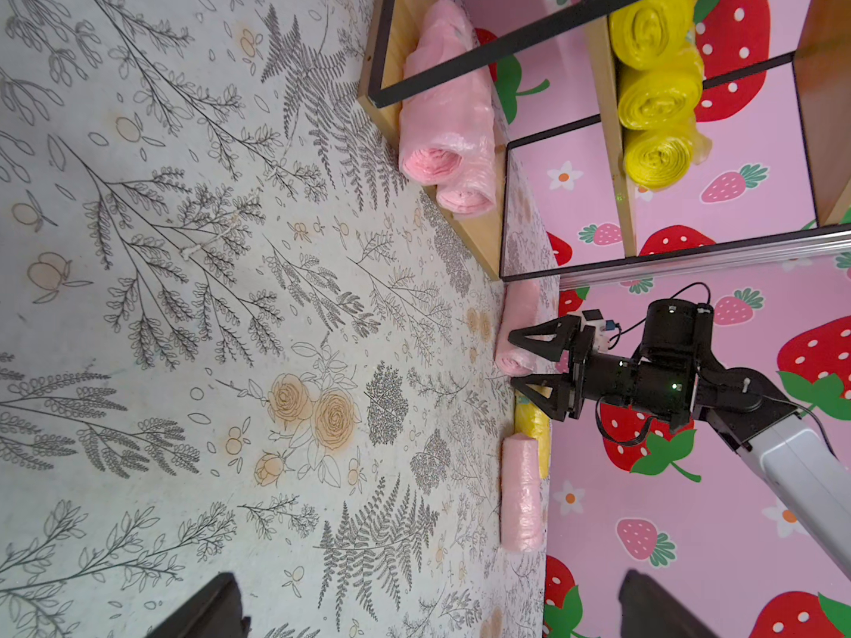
**If the yellow roll located at (661, 95) and the pale pink roll located at (522, 526) were lined up directly in front of the lens without changing how far each is from it, which would stay fully visible, the pale pink roll located at (522, 526) or the yellow roll located at (661, 95)?**
The yellow roll

**A gripper heading camera-right to come level with the pale pink roll located at (522, 526) halts here. Which error is this, stopped short or overshot?**
Stopped short

**Suppose a hand presses on the camera-view right side of the yellow roll located at (661, 95) and shoves it sideways; will the yellow roll located at (661, 95) go toward the gripper or away from the gripper?**
Toward the gripper

**Which sits closer to the frame's left border: the pale pink roll located at (522, 526) or the yellow roll located at (661, 95)?**
The pale pink roll

**Would it be correct to say the pink trash-bag roll located at (447, 117) sits farther from the lens than the pale pink roll located at (522, 526)?**
No

